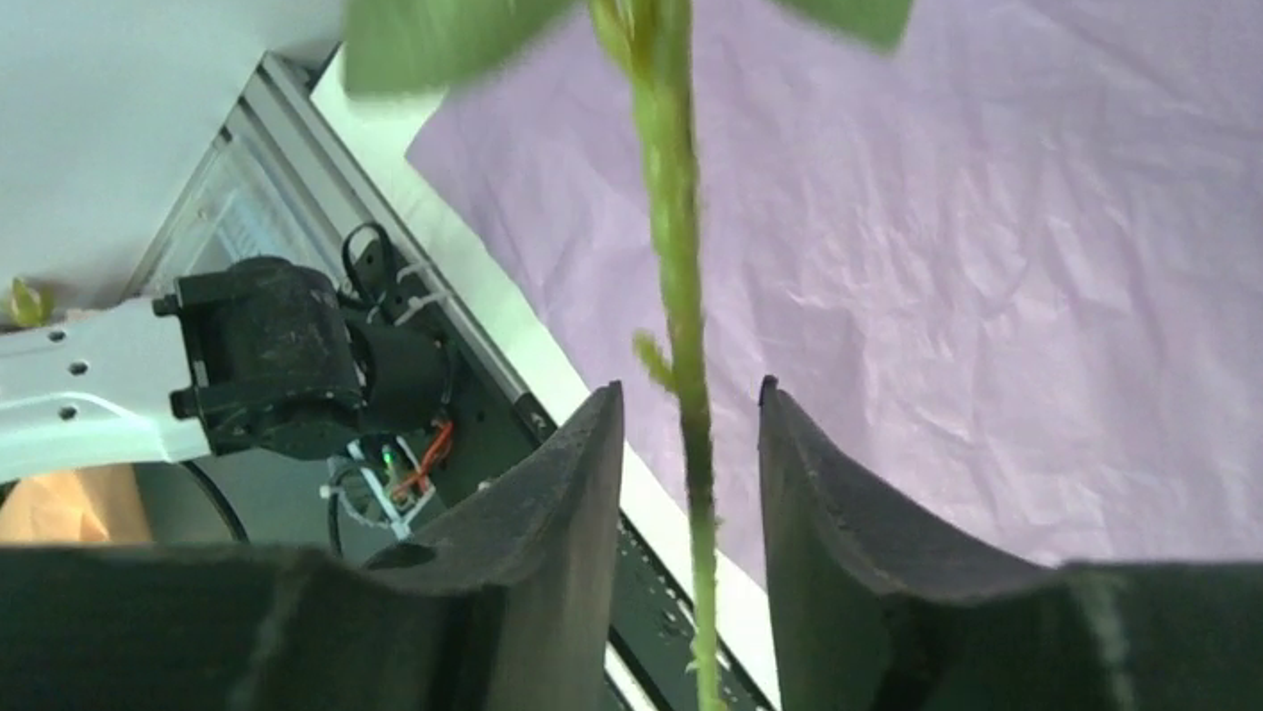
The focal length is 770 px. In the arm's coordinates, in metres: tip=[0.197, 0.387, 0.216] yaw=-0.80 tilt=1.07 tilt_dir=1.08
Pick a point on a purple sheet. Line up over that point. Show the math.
Purple sheet: pixel (1079, 254)
Going straight down, the gripper lands at: (928, 394)
Error right in the image ≈ 0.062 m
Error up in the image ≈ 0.057 m
Image right, in the arm's axes = (cos(yaw), sin(yaw)) = (cos(-0.80), sin(-0.80)) = (0.697, -0.717)
Image up, in the arm's axes = (-sin(yaw), cos(yaw)) = (0.717, 0.697)
Move = error right · image right + error up · image up = 0.062 · (0.697, -0.717) + 0.057 · (0.717, 0.697) = (0.084, -0.005) m
Goal = tip + move = (0.197, 0.387) + (0.084, -0.005) = (0.281, 0.382) m
Length of the move = √(0.084² + (-0.005)²) = 0.084 m
Lined up to begin with (within 0.02 m)? 0.084 ≥ 0.02, so no
